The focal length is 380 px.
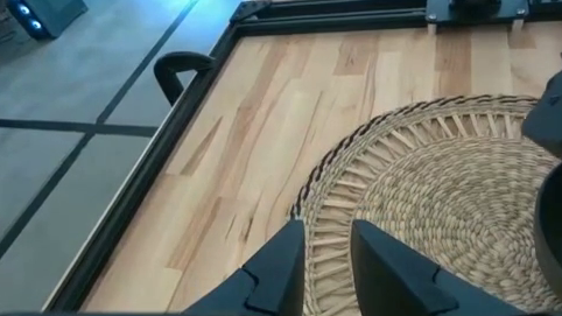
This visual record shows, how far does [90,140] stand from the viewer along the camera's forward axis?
2.06 metres

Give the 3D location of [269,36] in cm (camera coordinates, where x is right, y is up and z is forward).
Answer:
(-1.8, 19.9, 63.1)

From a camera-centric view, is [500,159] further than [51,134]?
No

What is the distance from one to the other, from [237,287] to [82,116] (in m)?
2.49

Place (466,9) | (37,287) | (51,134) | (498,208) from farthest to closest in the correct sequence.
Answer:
(51,134) → (37,287) → (466,9) → (498,208)

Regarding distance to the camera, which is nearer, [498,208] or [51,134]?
[498,208]

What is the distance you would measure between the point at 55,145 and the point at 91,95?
427 millimetres

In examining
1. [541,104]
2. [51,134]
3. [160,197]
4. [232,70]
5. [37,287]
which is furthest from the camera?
[51,134]

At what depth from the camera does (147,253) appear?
0.40 m

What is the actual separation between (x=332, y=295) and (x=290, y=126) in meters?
0.23

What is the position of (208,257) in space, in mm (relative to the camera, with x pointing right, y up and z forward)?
(-73, -101, 381)

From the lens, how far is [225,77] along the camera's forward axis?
0.58 meters

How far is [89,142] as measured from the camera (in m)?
2.06

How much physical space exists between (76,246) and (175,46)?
4.917 ft

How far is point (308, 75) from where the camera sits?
538mm

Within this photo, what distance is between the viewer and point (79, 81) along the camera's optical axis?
2.55 metres

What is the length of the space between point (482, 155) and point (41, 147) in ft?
7.64

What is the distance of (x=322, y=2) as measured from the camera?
626mm

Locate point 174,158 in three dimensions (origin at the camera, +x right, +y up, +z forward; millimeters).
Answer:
(-137, 0, 492)

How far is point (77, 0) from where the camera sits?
325.3 cm

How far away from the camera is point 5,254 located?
1633 millimetres

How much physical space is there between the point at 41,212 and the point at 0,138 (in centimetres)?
85.9

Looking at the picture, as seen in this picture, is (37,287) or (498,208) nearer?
(498,208)
